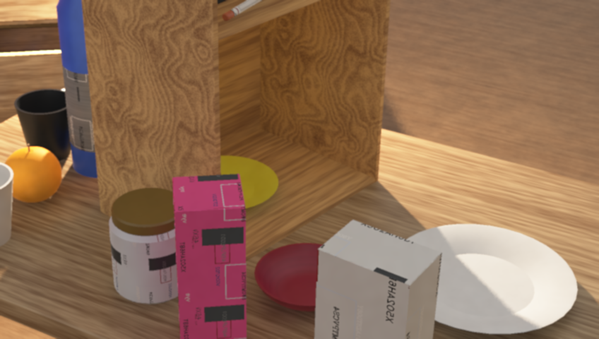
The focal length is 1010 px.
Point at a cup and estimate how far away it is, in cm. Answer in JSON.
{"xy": [45, 124], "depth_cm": 137.1}
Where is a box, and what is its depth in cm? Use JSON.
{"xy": [210, 256], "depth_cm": 98.7}
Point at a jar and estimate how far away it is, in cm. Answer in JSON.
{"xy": [144, 246], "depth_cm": 109.0}
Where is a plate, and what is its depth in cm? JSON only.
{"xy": [497, 279], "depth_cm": 118.5}
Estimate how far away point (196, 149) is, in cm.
112.0
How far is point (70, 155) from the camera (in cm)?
143.2
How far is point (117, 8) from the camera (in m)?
1.121
